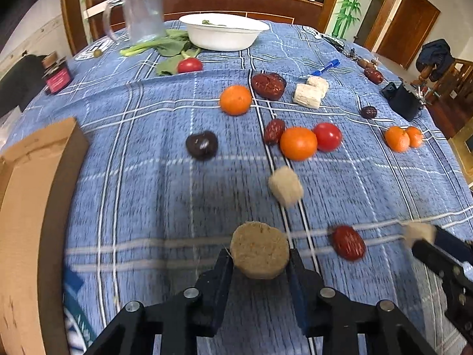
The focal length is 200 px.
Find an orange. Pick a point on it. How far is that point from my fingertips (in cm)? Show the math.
Where the fingertips would meet: at (259, 254), depth ~ 13.1 cm
Orange: at (299, 143), depth ~ 16.1 cm
Forward = object depth - fingertip depth = 16.1 - 13.1 = 3.0 cm
Right of the fingertips ~ 3.4 cm
Down from the fingertips ~ -8.4 cm
Total distance = sqrt(forward**2 + right**2 + down**2) = sqrt(3.0**2 + 3.4**2 + (-8.4)**2) = 9.5 cm
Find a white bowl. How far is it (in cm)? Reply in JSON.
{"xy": [239, 33], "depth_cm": 21.8}
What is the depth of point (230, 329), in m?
0.112
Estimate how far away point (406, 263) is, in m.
0.147
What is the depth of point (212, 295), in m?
0.075
